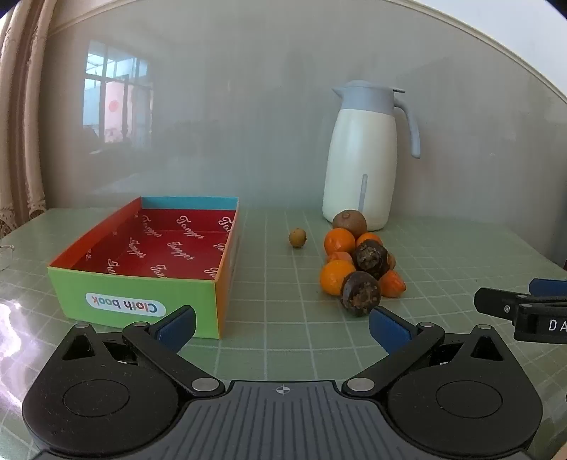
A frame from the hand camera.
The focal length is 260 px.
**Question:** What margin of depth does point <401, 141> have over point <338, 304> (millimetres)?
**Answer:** About 248mm

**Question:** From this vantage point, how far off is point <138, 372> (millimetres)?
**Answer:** About 59mm

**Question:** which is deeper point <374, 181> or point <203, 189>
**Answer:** Point <203, 189>

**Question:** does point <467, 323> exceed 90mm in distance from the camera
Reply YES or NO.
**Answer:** YES

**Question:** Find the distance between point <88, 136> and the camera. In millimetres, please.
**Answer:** About 470mm

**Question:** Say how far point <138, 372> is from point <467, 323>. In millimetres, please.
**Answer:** About 292mm

